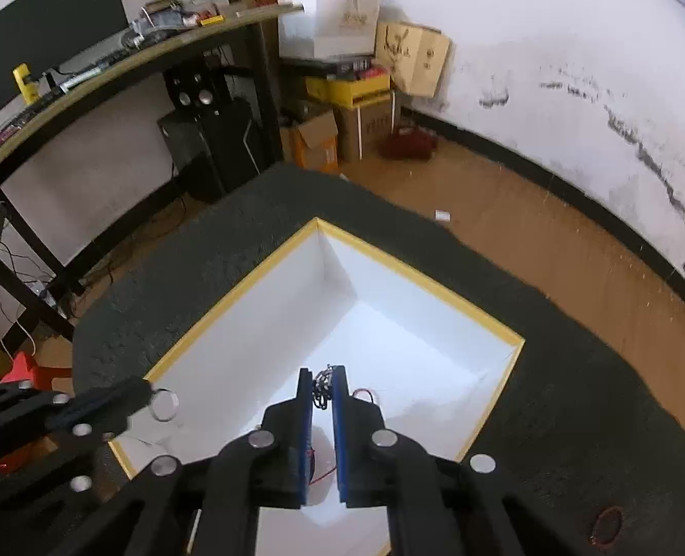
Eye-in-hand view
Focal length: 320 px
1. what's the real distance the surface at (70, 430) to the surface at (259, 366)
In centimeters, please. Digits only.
25.9
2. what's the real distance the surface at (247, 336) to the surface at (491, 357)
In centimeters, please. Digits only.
25.5
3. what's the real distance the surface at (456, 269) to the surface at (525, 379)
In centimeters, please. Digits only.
17.7
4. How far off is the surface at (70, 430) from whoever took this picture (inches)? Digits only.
3.4
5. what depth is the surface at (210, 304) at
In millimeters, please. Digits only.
399
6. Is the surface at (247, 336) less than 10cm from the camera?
no
